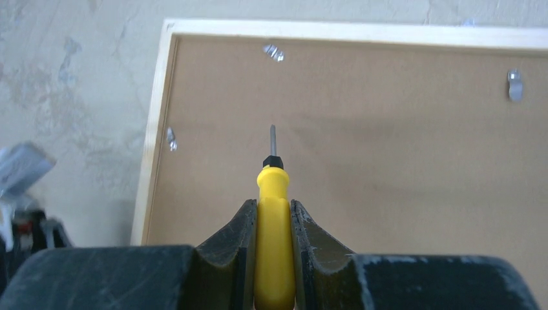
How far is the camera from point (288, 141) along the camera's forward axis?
9.80 inches

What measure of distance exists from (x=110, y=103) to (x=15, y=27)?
20.1 cm

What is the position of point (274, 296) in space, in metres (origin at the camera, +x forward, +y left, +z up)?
(0.091, 0.001, -0.045)

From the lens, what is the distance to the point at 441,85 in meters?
0.214

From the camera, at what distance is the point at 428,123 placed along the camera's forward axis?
21.6 cm

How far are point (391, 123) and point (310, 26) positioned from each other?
106 mm

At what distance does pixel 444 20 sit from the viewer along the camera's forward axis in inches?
8.68

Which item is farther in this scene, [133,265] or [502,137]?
[502,137]

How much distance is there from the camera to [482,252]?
0.205 metres

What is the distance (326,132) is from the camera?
9.43 inches

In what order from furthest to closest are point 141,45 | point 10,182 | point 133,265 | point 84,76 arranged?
1. point 84,76
2. point 141,45
3. point 10,182
4. point 133,265

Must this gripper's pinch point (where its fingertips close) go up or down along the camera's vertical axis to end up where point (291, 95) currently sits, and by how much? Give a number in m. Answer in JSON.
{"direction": "up", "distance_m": 0.082}

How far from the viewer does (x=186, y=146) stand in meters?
0.281

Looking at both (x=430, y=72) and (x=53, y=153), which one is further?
(x=53, y=153)

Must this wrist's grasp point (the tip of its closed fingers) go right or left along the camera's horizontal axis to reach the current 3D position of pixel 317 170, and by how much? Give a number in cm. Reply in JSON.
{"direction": "right", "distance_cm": 3.5}

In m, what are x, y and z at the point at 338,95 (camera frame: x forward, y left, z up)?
(0.237, -0.050, 0.053)

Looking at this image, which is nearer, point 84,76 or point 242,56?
point 242,56

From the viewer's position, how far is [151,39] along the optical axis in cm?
30.8

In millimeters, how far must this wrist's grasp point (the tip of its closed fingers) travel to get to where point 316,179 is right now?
100

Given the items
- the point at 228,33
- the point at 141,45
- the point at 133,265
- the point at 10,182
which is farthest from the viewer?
the point at 141,45

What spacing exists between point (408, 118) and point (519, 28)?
0.310 feet

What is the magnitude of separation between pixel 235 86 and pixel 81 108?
0.213 metres

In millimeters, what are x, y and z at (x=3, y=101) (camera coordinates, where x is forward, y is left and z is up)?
(382, 380, 79)

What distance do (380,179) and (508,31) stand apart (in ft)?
0.452

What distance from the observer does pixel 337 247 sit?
0.085 metres

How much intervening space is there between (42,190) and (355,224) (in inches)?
15.36

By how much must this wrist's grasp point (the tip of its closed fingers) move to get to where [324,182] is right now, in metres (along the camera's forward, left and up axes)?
(0.091, -0.040, 0.006)
